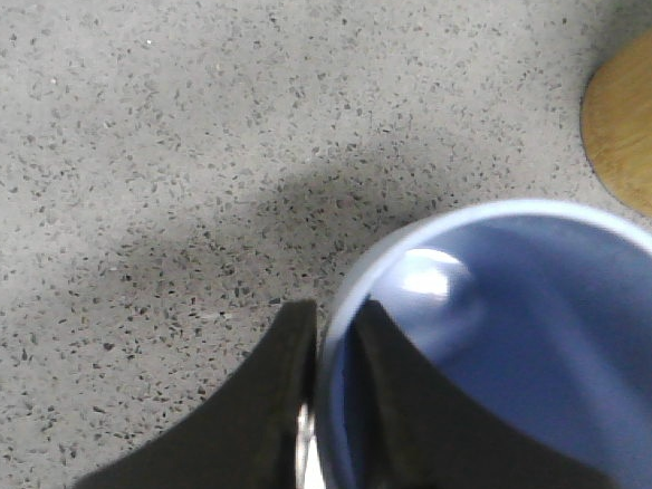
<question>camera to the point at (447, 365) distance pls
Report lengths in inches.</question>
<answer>Roughly 7in</answer>
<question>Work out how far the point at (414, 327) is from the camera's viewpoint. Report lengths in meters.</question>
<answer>Roughly 0.19m</answer>
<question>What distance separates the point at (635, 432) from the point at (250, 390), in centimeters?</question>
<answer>Roughly 10cm</answer>
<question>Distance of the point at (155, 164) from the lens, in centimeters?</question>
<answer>Roughly 21cm</answer>
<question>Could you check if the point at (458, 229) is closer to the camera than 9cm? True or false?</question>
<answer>False</answer>
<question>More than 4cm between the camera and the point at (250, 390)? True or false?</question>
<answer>True</answer>
